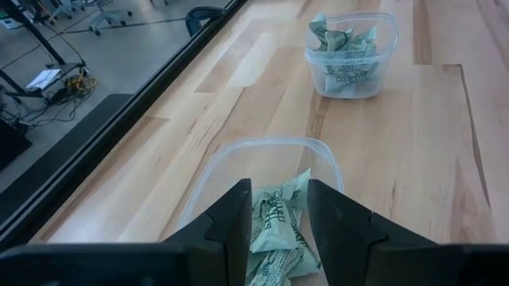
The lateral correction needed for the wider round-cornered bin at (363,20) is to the right.
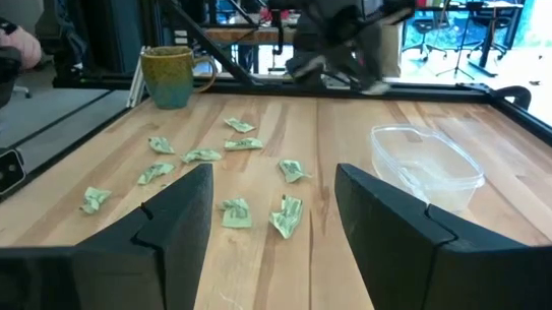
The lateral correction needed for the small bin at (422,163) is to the right.
